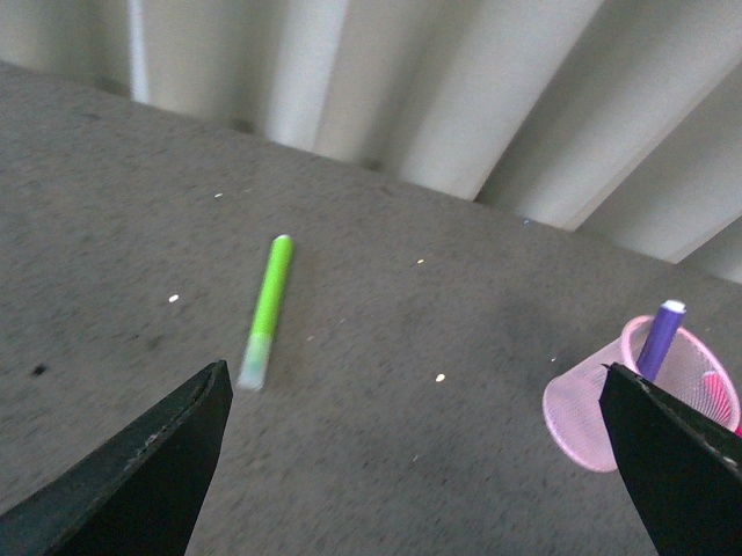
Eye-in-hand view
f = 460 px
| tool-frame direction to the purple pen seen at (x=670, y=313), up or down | down |
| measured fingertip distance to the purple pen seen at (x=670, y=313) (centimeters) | 29.3 |
